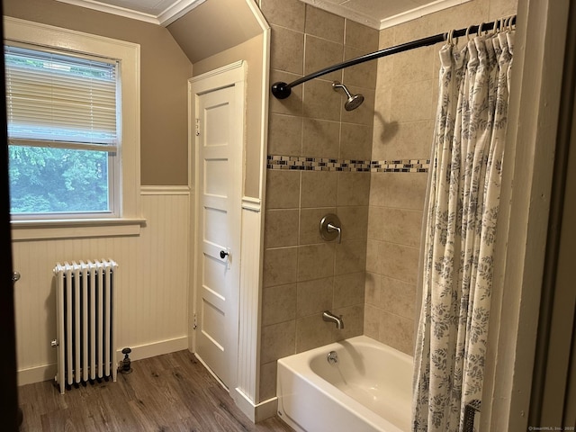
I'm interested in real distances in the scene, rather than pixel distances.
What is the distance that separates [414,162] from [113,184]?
2.04 meters

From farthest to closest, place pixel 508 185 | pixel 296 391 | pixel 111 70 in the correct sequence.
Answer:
pixel 111 70, pixel 296 391, pixel 508 185

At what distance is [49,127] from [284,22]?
1601 mm

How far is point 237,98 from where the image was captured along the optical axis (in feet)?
7.80

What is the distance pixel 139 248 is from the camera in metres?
2.88

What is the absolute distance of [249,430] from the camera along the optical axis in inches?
88.0

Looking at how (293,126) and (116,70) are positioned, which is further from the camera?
(116,70)

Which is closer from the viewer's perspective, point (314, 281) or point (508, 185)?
point (508, 185)

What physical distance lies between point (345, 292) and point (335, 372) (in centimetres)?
51

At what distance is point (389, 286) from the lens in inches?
103

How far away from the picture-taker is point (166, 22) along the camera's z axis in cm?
271

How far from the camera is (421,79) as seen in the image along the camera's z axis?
2.36 meters

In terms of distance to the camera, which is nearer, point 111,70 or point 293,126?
point 293,126

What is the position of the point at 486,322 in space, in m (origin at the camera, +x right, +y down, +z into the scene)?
(0.69, 0.37, 1.38)

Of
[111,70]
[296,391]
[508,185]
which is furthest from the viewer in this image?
[111,70]

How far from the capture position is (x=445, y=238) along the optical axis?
154 cm

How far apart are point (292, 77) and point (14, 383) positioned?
2095 mm

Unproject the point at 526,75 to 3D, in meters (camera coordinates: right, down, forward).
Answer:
(0.33, -0.19, 0.54)

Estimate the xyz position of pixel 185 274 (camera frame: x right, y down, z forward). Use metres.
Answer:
(-0.80, 0.46, 3.09)

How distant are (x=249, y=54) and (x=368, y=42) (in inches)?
32.2

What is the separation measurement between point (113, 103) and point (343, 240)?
5.93 feet

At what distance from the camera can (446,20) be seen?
7.35 feet

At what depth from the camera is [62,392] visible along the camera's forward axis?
8.11ft
